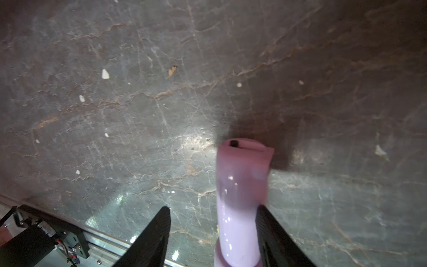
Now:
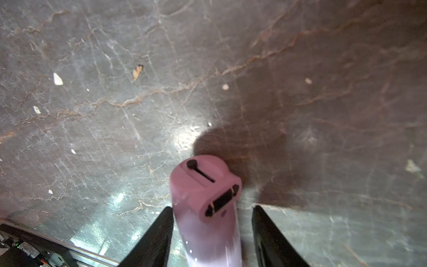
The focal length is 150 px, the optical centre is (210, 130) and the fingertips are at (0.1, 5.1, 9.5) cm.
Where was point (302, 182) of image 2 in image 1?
[296, 163]
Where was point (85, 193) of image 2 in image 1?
[109, 173]
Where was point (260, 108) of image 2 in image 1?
[265, 102]
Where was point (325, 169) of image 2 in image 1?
[314, 153]
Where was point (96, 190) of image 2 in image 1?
[121, 170]
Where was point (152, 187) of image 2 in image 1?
[171, 168]
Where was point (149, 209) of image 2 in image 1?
[166, 189]
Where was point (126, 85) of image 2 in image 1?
[161, 81]
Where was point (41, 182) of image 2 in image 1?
[71, 162]
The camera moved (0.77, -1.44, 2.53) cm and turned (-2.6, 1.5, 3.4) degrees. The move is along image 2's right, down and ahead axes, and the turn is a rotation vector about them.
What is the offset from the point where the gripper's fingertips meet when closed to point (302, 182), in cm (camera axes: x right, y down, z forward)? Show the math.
Match in image 1: (296, 163)
Lens distortion: small
Corrected for the turn = (296, 163) rotated by (2.6, -1.5, -3.4) degrees = (292, 151)
Parallax in y = 151 − 182 = -31 px
Pixels from centre = 151 − 130 = 21 px
Depth = (focal length × move down − pixels from centre × move ahead) / parallax = (150 × (-1.44) − 21 × 2.53) / (-31) = (-216 − 53.13) / (-31) = -269.13 / (-31) = 8.7 cm
Right of the camera ≈ 5.3 cm
Down from the camera ≈ 2.8 cm
From the fingertips = (right, down, depth) − fingertips = (5.3, 2.8, 8.7) − (0.1, 5.1, 9.5) = (5.2, -2.3, -0.8) cm
Between the fingers? no
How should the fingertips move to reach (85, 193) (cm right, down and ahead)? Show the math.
Match in image 1: (109, 173)
Lens distortion: small
Corrected for the turn = (109, 173) rotated by (2.6, -1.5, -3.4) degrees = (107, 172)
Parallax in x = 107 − 85 = 22 px
Pixels from centre = 107 − 210 = -103 px
Depth = (focal length × move right − pixels from centre × move ahead) / parallax = (150 × 0.77 − (-103) × 2.53) / 22 = (115.5 − (-260.59)) / 22 = 376.09 / 22 = 17.1 cm
Right of the camera ≈ -14.4 cm
Down from the camera ≈ 6.7 cm
From the fingertips = (right, down, depth) − fingertips = (-14.4, 6.7, 17.1) − (0.1, 5.1, 9.5) = (-14.5, 1.6, 7.6) cm
Between the fingers? no
